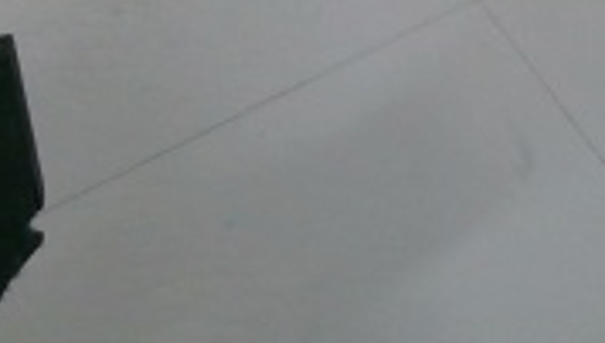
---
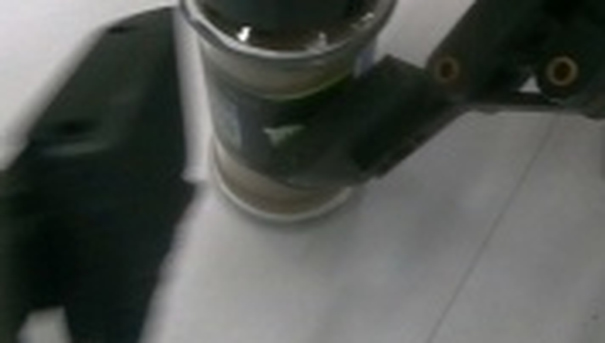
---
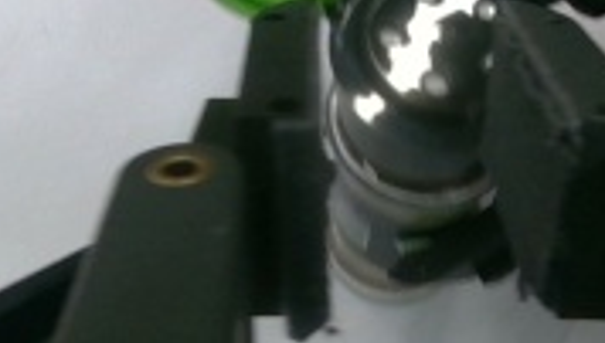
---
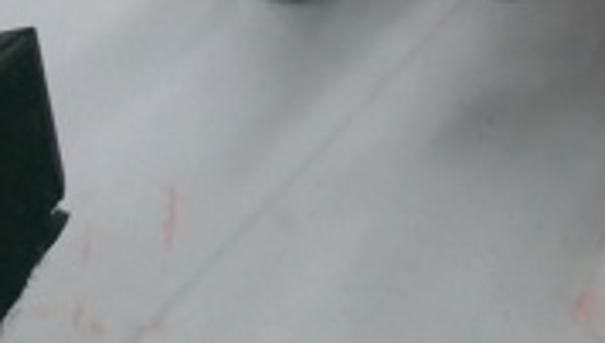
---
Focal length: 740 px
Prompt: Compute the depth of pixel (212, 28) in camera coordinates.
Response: 252 mm

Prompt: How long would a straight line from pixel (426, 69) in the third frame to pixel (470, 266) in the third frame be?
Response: 62 mm

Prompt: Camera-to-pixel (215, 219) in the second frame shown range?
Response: 198 mm

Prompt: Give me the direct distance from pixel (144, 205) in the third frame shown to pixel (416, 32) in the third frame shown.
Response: 71 mm

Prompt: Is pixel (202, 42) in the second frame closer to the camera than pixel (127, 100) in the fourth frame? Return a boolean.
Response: true

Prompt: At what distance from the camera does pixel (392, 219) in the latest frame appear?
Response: 227 mm

